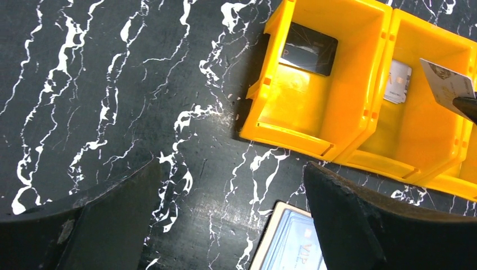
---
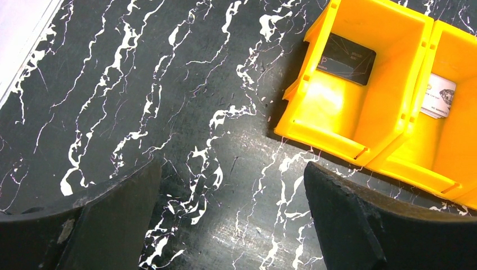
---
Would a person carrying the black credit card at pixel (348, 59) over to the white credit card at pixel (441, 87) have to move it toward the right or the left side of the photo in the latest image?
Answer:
Right.
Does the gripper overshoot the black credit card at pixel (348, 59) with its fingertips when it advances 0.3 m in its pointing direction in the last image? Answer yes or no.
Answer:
Yes.
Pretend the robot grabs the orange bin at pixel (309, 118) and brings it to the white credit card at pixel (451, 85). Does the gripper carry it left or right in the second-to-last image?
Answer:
Right.
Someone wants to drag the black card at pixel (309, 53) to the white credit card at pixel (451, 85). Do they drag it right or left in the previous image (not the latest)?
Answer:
Right.
